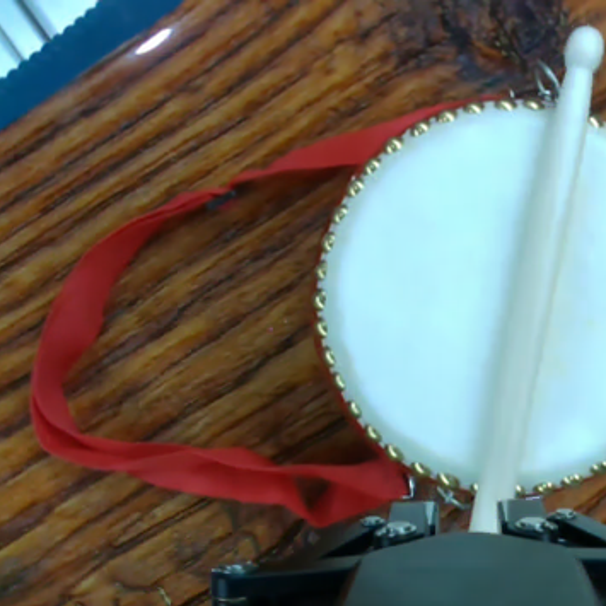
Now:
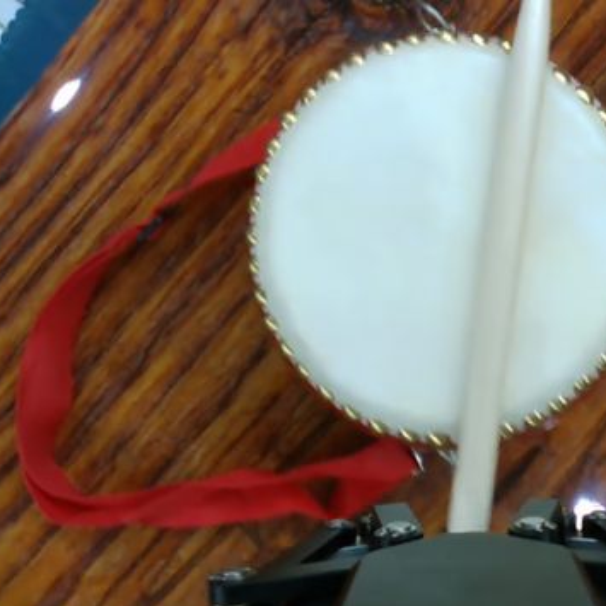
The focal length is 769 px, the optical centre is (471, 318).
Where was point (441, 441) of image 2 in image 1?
[449, 481]
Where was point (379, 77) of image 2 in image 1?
[486, 129]
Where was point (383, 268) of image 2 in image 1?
[443, 308]
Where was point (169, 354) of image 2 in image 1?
[202, 319]
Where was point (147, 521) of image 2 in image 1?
[135, 473]
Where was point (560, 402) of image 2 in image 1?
[575, 479]
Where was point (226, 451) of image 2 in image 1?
[229, 427]
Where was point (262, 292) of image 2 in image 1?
[321, 298]
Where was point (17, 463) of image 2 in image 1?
[26, 383]
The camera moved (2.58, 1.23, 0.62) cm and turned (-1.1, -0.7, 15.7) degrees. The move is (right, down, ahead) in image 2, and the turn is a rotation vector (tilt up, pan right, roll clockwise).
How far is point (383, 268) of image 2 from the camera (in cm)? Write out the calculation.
Match in image 1: (443, 308)
Lens distortion: small
Corrected for the turn = (443, 308) rotated by (1.1, 0.7, -15.7) degrees = (449, 300)
Shift in x = 449 - 383 = 66 px
Pixels from centre = 449 - 471 = -22 px
Depth = (focal length * move right - pixels from centre * move ahead) / shift = (769 * 2.58 - (-22) * 0.62) / 66 = (1984.02 - (-13.64)) / 66 = 1997.66 / 66 = 30.3 cm
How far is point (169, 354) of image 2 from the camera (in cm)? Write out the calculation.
Match in image 1: (202, 319)
Lens distortion: small
Corrected for the turn = (202, 319) rotated by (1.1, 0.7, -15.7) degrees = (221, 376)
Shift in x = 221 - 169 = 52 px
Pixels from centre = 221 - 471 = -250 px
Depth = (focal length * move right - pixels from centre * move ahead) / shift = (769 * 2.58 - (-250) * 0.62) / 52 = (1984.02 - (-155)) / 52 = 2139.02 / 52 = 41.1 cm
